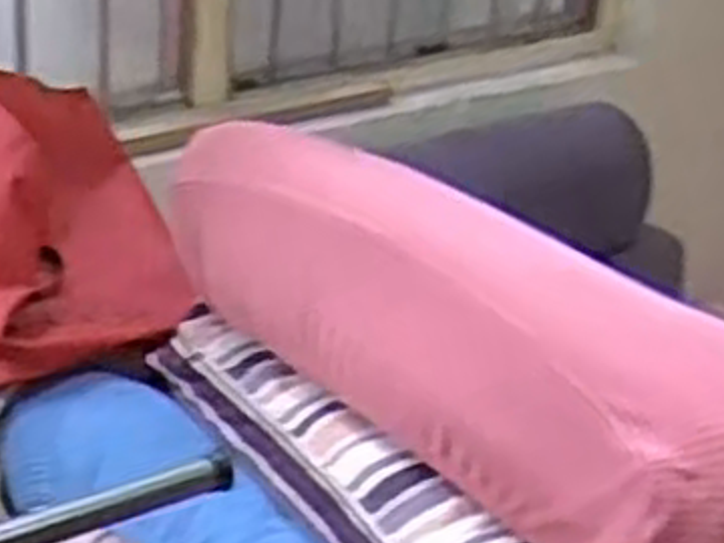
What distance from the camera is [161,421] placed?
1412 mm

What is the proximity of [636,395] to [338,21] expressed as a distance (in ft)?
4.27

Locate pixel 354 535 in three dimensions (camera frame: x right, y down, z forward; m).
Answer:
(-0.006, 0.217, 1.157)

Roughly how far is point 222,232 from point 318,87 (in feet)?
2.69

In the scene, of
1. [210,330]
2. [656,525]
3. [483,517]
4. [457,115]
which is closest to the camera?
[656,525]

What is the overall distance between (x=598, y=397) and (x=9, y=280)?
0.70 m

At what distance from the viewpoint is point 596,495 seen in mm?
1020

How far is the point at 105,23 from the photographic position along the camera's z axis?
6.165 ft

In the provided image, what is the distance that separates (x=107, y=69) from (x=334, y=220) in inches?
29.72

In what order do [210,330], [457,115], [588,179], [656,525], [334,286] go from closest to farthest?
1. [656,525]
2. [334,286]
3. [210,330]
4. [588,179]
5. [457,115]

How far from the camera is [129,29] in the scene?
75.00 inches

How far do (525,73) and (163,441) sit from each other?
1.24 metres

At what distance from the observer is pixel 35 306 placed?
1.59 m

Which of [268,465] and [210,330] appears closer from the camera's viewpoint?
[268,465]

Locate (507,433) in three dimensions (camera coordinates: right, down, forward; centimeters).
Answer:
(11.3, 12.5, 109.2)

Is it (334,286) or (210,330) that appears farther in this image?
(210,330)

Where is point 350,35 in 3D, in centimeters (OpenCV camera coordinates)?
(-1.7, -36.4, 220.0)

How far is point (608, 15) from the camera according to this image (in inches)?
100.12

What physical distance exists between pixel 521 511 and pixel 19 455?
1.881 feet

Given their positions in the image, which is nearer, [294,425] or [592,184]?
[294,425]

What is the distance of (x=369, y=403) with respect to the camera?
1225mm

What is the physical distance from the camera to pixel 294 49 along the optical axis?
6.947 ft

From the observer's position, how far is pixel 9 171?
4.774 feet
